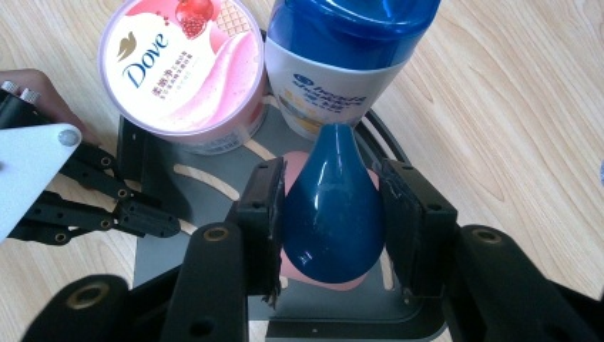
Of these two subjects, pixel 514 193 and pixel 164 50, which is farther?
pixel 514 193

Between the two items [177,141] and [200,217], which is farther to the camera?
[200,217]

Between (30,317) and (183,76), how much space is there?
0.211 meters

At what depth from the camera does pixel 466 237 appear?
2.73 inches

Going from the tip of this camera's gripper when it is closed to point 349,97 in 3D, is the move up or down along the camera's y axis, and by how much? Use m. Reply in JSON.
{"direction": "up", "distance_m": 0.039}

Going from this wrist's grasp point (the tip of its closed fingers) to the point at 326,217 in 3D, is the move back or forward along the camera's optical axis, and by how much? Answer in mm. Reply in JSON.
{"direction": "back", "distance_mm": 17}

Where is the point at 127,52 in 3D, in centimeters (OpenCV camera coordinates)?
(-10.0, -6.9, 17.6)

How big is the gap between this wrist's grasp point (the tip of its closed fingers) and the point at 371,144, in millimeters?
143

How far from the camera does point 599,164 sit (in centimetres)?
25.6

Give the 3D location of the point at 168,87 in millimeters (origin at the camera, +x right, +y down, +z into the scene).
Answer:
(-75, -48, 174)

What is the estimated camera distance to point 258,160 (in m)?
0.243

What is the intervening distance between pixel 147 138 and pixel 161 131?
82mm

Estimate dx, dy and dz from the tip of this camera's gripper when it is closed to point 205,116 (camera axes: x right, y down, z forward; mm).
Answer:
(-62, -39, 61)

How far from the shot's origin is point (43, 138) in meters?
0.114

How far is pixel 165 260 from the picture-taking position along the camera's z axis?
23.0cm

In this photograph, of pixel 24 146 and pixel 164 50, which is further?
pixel 164 50

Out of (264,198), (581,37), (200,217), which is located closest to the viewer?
(264,198)

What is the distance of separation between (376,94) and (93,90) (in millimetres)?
233

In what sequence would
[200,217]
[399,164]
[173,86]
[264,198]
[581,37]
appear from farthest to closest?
[581,37]
[200,217]
[173,86]
[399,164]
[264,198]

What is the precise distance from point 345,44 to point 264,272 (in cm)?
7.4

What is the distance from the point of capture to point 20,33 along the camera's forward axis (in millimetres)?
251

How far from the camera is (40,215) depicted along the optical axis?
163 mm

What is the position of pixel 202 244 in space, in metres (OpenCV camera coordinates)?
(-0.021, 0.016, 0.068)

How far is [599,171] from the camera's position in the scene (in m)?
0.255

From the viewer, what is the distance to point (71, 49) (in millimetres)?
251

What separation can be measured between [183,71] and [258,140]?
8.3 centimetres

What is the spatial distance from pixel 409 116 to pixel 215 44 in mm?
161
